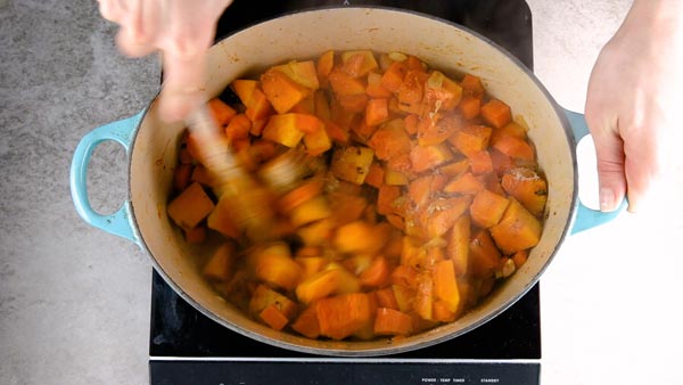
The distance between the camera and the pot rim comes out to 882 millimeters.
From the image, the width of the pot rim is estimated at 290 millimeters.
